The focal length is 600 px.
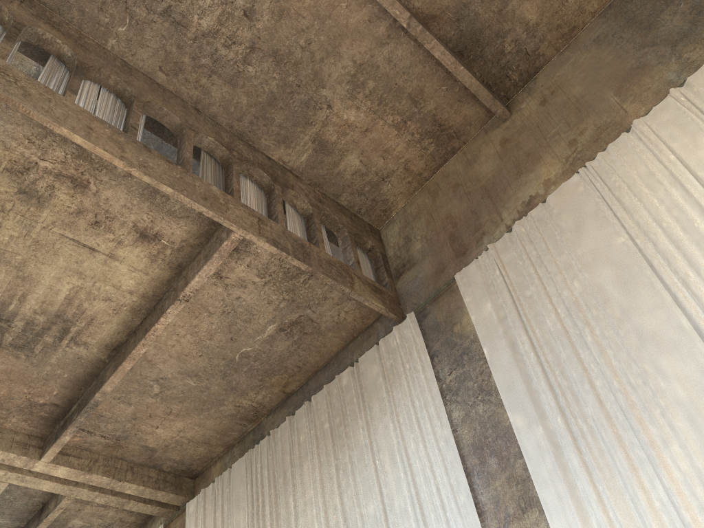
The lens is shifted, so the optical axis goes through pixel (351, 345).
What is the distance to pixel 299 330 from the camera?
11624mm

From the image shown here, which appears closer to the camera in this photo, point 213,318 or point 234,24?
point 234,24

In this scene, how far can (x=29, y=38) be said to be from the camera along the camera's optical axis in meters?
8.55

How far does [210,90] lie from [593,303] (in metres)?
7.09

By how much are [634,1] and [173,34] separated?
24.2 feet

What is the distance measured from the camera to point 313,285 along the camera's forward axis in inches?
426

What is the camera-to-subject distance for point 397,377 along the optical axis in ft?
34.0

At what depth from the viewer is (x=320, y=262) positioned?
10119 millimetres

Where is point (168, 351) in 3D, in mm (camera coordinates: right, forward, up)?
(-3508, 11524, -114)

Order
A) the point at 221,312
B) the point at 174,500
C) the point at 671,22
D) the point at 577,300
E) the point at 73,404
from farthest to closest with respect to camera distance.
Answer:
the point at 174,500
the point at 73,404
the point at 221,312
the point at 671,22
the point at 577,300

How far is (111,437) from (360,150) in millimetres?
8072

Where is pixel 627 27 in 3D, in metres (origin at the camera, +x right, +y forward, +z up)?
(4.37, 9.60, 5.05)

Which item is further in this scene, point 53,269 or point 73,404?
point 73,404

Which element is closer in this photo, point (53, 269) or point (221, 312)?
point (53, 269)

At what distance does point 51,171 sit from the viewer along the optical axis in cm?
853

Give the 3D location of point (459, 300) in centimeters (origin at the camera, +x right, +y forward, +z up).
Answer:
(181, 1016, 76)

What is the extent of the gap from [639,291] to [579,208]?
1812 mm

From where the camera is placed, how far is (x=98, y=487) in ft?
45.5

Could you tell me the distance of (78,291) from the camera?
33.3 feet

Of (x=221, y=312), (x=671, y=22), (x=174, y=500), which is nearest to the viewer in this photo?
(x=671, y=22)

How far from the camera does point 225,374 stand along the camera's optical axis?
40.2 feet

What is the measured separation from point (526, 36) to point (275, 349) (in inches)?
283

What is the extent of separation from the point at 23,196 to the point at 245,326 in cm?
419
